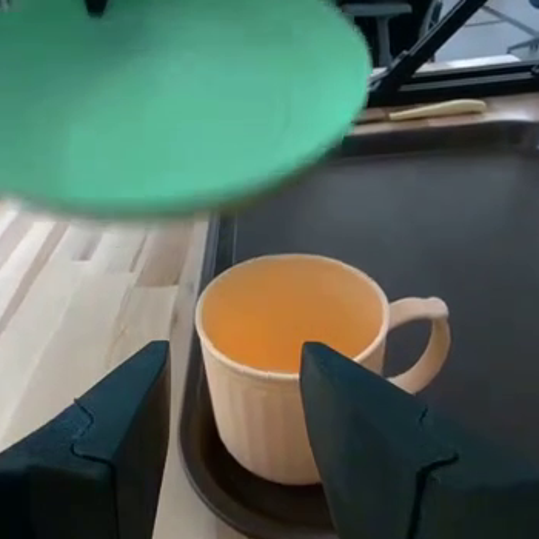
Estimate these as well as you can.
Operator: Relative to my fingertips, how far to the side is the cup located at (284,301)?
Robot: right 3.4 cm
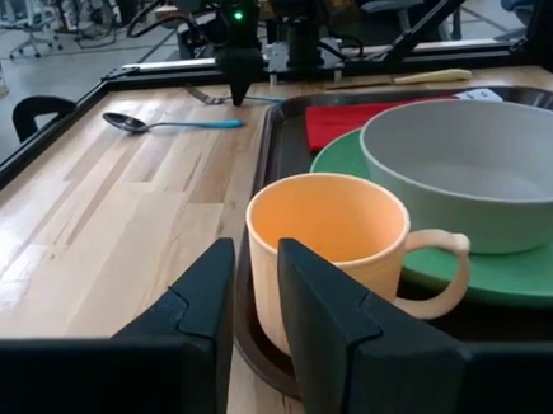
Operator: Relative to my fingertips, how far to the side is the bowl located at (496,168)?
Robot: right 23.0 cm
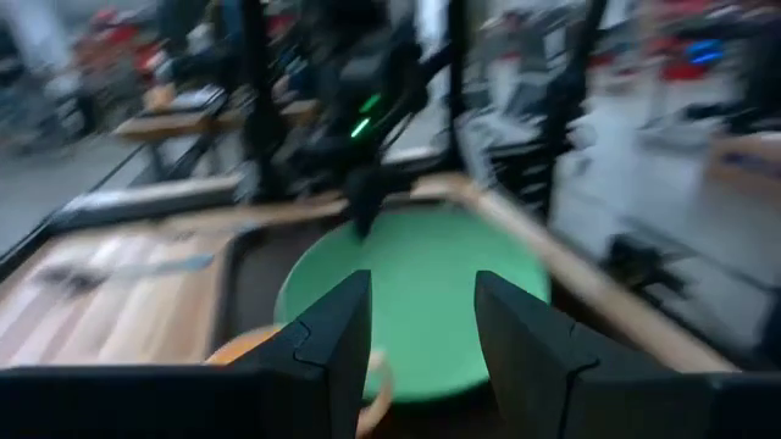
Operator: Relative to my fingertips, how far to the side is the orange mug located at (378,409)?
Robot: left 2.0 cm
